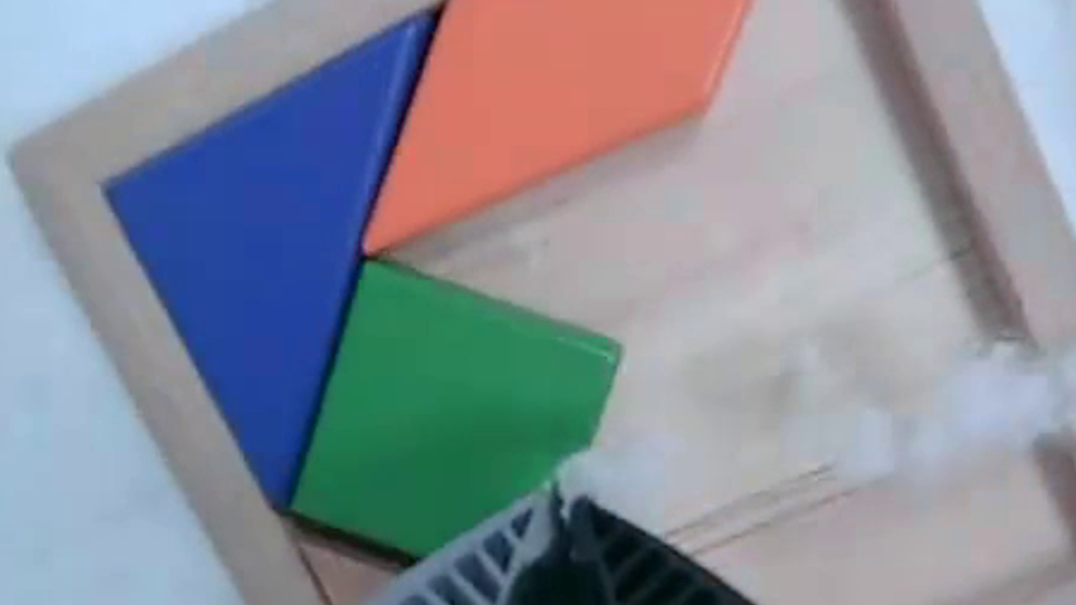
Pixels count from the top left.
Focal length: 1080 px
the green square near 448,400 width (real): 34 mm
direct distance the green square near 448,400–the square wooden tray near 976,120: 82 mm
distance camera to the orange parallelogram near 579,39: 144 mm
